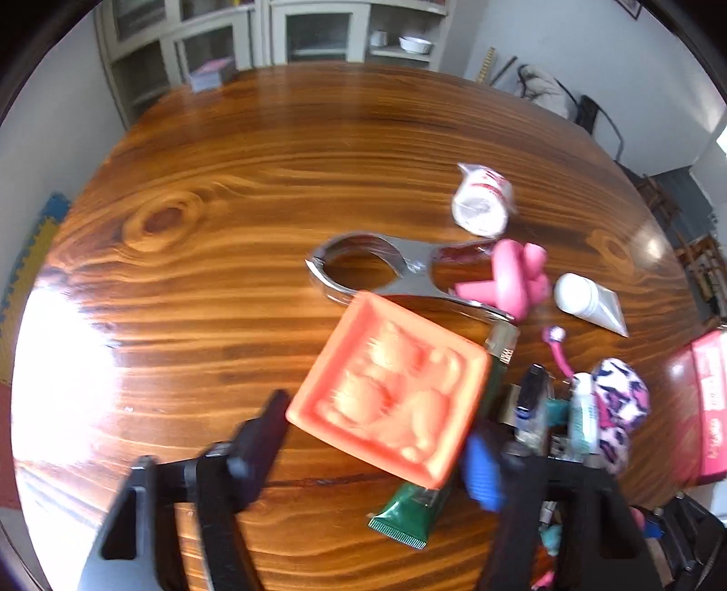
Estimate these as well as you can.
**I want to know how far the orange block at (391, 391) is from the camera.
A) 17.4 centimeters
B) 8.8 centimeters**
B)

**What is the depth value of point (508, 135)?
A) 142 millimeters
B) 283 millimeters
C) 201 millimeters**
B)

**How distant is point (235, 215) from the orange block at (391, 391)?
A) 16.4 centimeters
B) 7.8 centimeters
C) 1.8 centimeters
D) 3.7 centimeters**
A)

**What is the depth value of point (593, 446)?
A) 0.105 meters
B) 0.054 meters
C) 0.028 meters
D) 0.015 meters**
A)

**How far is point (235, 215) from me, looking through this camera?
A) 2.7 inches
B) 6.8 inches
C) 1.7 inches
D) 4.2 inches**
B)

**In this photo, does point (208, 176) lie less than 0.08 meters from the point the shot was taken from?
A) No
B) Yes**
A)

